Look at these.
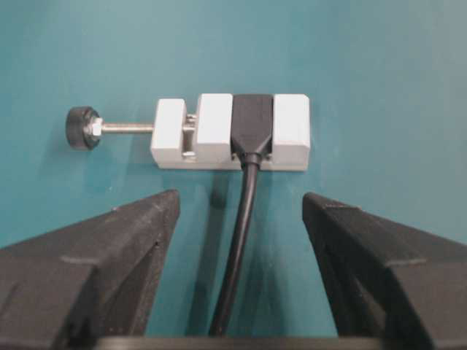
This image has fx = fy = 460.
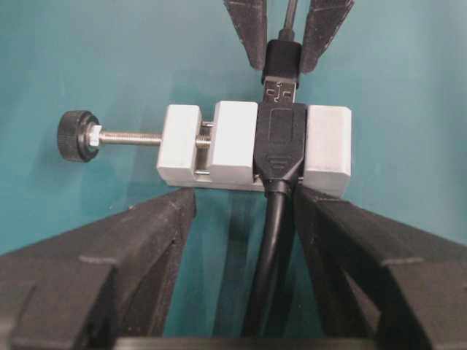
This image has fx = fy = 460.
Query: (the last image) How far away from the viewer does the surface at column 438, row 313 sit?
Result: Around 2.6 inches.
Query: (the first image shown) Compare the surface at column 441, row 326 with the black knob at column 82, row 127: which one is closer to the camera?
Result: The surface at column 441, row 326.
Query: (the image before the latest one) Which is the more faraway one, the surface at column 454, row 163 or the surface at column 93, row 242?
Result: The surface at column 454, row 163.
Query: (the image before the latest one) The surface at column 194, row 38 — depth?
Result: Around 8.9 inches.
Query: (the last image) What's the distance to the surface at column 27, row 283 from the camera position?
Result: Around 2.8 inches.
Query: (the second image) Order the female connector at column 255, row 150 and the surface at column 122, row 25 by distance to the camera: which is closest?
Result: The female connector at column 255, row 150.
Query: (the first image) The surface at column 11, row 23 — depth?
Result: Around 9.5 inches.
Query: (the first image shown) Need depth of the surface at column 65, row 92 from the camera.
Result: Around 8.5 inches.
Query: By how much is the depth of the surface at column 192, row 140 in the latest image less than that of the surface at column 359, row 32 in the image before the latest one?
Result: 2.9 inches.
